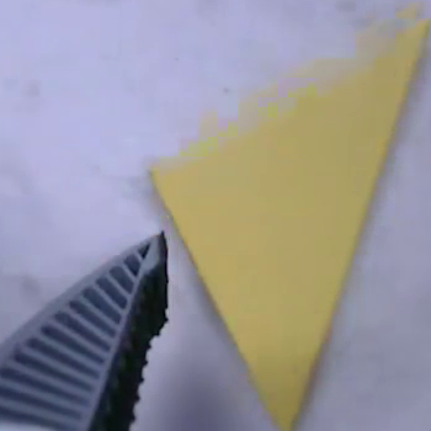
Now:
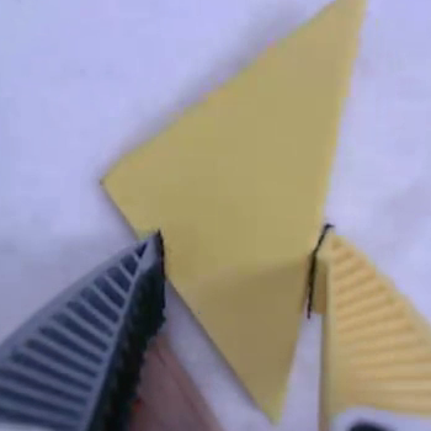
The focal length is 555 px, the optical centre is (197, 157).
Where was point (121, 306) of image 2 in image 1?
on the gripper
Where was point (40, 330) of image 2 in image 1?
on the gripper
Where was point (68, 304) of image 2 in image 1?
on the gripper
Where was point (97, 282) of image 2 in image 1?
on the gripper
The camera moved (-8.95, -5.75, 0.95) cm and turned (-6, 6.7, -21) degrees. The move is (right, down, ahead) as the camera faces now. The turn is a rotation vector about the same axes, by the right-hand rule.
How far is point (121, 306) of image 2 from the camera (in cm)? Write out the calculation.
In image 1: it moves with the camera, so can't triangulate
Estimated depth ≈ 10.4 cm
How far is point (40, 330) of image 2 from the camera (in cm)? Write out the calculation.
In image 1: it moves with the camera, so can't triangulate
Estimated depth ≈ 9.5 cm
